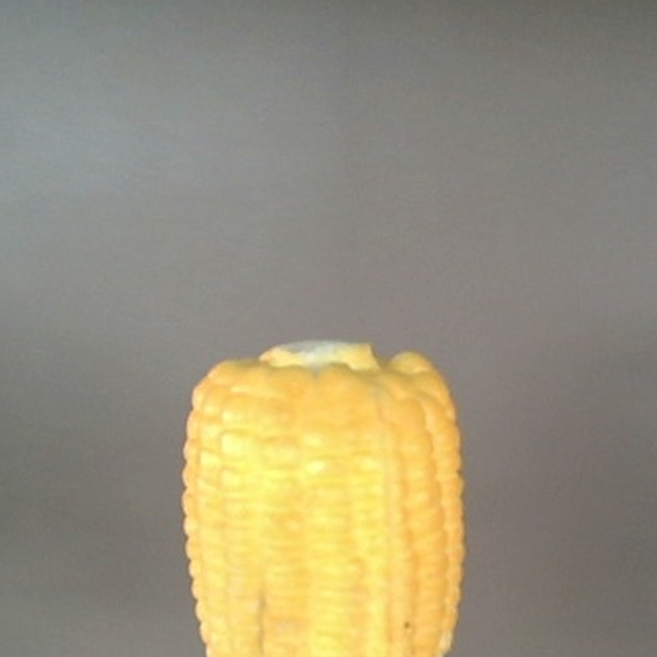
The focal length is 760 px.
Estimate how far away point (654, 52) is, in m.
0.397
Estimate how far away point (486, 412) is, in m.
0.459
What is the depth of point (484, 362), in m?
0.450
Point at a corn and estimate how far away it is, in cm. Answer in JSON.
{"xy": [323, 447], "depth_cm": 12.0}
